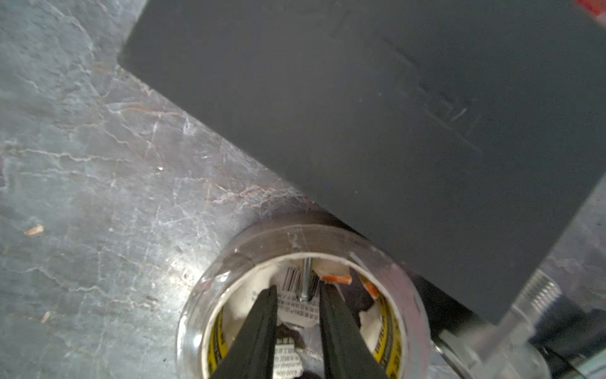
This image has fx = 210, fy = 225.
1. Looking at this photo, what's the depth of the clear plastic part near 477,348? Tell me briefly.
8.2 cm.
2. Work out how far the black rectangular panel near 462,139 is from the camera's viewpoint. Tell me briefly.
Around 7.7 cm.
